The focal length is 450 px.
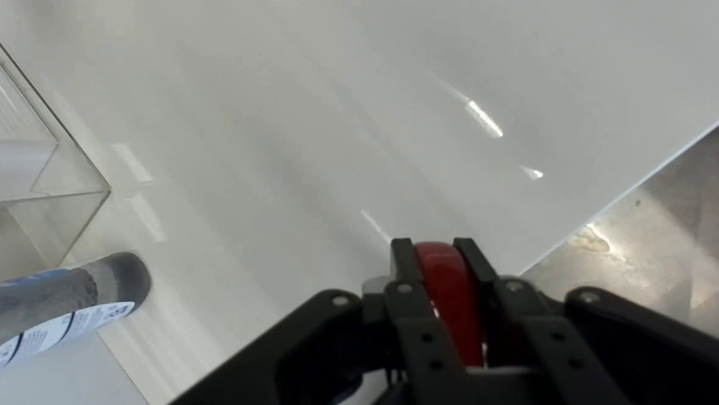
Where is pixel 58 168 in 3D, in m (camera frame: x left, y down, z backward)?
(0.272, -0.031, -0.408)

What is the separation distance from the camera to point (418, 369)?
8.7 centimetres

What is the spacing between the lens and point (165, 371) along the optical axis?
392mm

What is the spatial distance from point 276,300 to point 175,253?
101mm

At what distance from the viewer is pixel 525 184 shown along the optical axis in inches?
10.21

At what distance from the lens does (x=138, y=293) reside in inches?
14.83

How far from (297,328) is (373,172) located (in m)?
0.194

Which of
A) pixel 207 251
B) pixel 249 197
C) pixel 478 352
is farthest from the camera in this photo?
pixel 207 251

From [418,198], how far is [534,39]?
0.109m

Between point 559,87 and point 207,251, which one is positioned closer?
point 559,87

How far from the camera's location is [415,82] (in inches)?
10.88

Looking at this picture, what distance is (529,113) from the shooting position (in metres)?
0.254

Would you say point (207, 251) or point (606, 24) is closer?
point (606, 24)

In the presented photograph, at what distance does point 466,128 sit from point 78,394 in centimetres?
38.7

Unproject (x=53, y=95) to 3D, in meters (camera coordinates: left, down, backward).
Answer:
(0.273, -0.096, -0.404)

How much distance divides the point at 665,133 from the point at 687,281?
217 mm

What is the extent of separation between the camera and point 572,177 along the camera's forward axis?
0.821 feet

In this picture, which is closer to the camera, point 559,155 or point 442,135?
point 559,155

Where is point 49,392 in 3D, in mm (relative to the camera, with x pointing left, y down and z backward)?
(257, 158, -370)

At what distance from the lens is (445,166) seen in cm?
27.5

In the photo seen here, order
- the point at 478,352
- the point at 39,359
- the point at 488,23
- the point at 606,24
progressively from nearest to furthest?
the point at 478,352, the point at 606,24, the point at 488,23, the point at 39,359

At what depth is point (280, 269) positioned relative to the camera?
33.1 cm

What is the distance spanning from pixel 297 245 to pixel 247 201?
51 millimetres
